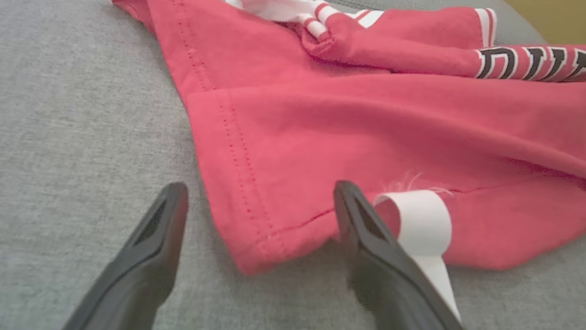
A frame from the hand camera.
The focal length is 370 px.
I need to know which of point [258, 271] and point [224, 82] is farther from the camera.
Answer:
Point [224, 82].
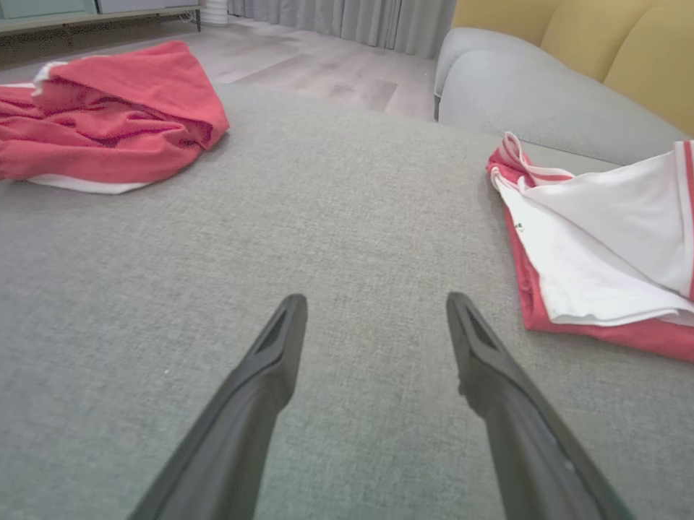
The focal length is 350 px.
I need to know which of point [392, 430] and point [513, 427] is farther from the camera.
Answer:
Point [392, 430].
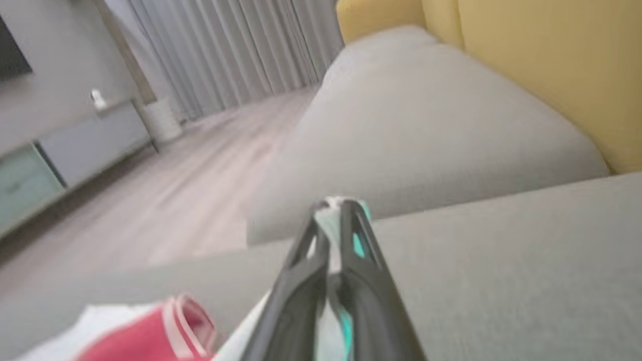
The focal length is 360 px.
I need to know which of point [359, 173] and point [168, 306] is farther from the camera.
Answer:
Point [359, 173].
